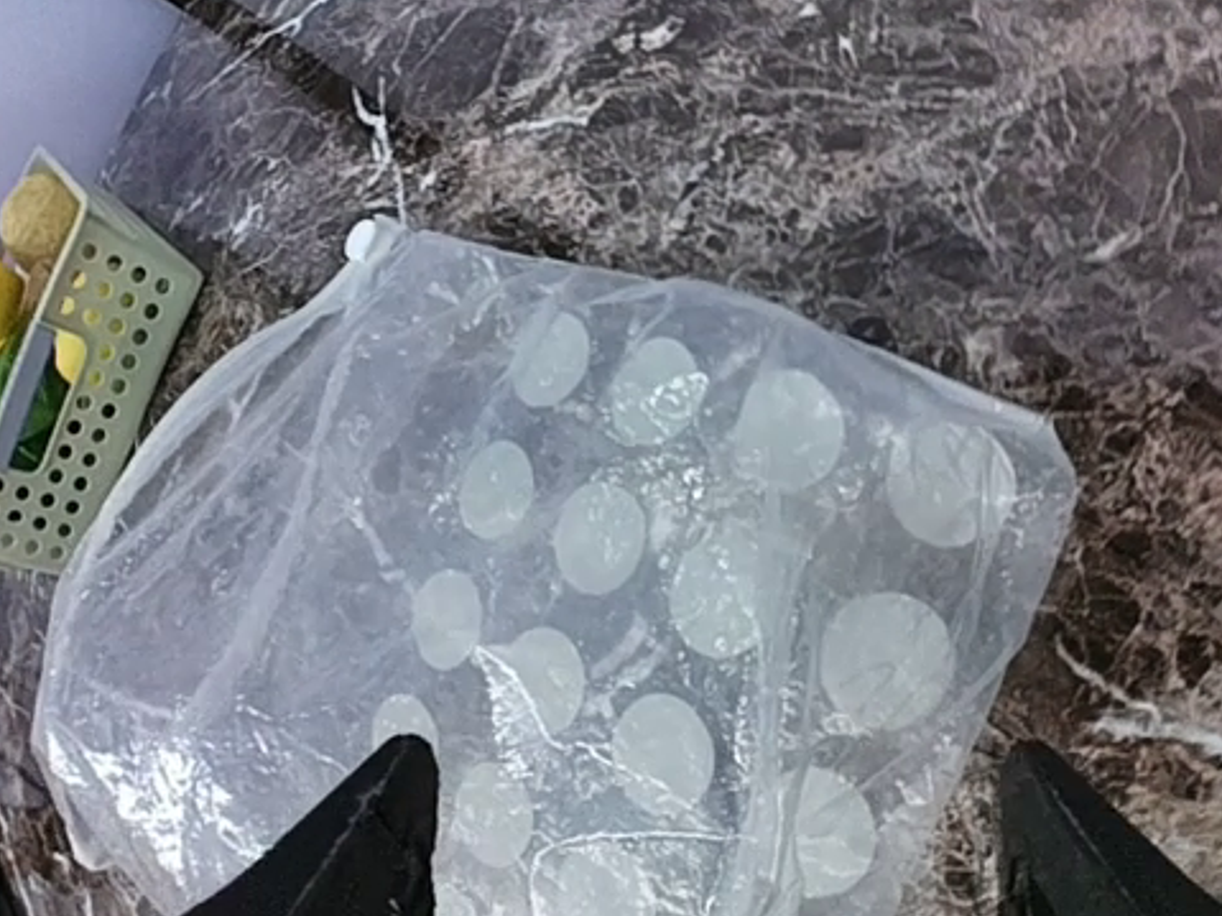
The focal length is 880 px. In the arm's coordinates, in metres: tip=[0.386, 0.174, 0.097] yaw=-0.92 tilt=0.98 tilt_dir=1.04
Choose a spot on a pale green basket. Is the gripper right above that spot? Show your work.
Pale green basket: at (121, 292)
Spot straight below the gripper: (931, 752)
Error right in the image ≈ -0.370 m
Error up in the image ≈ 0.190 m
Image right, in the arm's axes = (cos(yaw), sin(yaw)) = (cos(-0.92), sin(-0.92)) = (0.606, -0.796)
Image up, in the arm's axes = (-sin(yaw), cos(yaw)) = (0.796, 0.606)
Move = error right × image right + error up × image up = -0.370 × (0.606, -0.796) + 0.190 × (0.796, 0.606) = (-0.073, 0.410) m
New position = tip + move = (0.386, 0.174) + (-0.073, 0.410) = (0.313, 0.584) m
Length of the move = √((-0.073)² + 0.410²) = 0.416 m
Lined up (within 0.02 m)? 0.416 ≥ 0.02, so no
